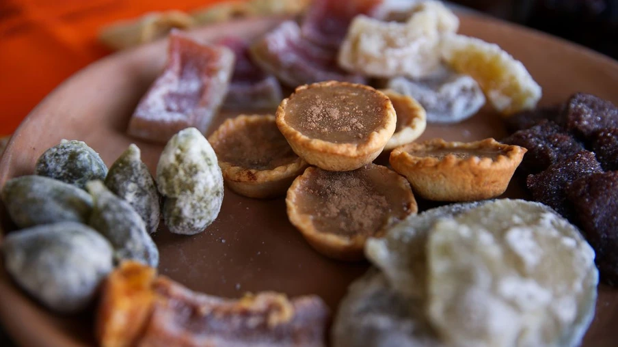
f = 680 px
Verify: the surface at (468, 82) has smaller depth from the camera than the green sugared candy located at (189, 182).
no
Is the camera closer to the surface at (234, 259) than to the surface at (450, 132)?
yes
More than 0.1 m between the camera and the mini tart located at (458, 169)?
yes
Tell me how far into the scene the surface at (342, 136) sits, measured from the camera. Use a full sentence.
Looking through the camera, the surface at (342, 136) is about 0.24 m away.
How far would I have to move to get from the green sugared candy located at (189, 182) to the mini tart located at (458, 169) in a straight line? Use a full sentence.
The segment joining the green sugared candy located at (189, 182) and the mini tart located at (458, 169) has a length of 0.09 m.
